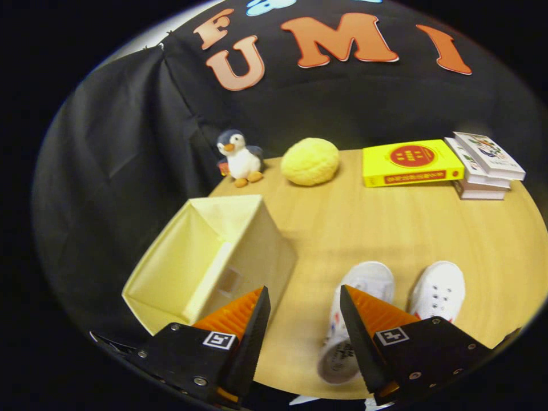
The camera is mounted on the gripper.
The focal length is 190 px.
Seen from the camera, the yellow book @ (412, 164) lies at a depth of 0.368 meters.
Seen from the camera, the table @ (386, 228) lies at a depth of 0.328 meters.
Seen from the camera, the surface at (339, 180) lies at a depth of 0.507 meters.
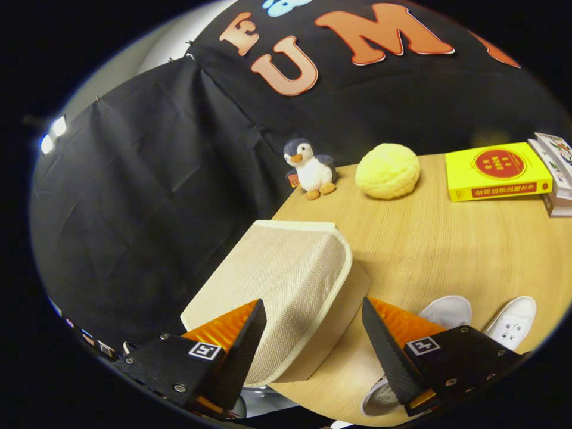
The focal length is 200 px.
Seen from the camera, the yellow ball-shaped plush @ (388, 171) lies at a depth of 0.401 meters.
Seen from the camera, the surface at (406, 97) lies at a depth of 0.440 meters.
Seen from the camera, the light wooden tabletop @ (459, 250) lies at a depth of 0.245 meters.
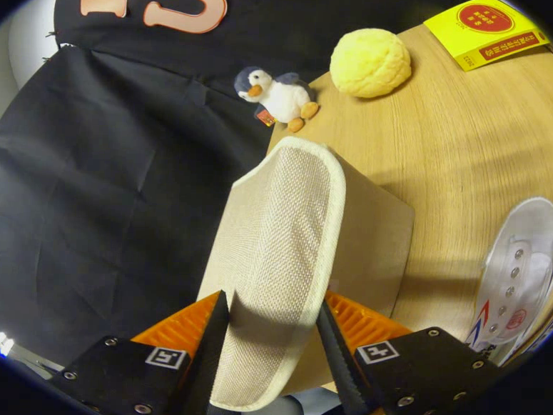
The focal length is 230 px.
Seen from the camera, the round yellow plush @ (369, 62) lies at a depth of 0.300 meters.
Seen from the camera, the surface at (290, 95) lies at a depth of 0.522 meters.
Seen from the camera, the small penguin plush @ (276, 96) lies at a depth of 0.524 meters.
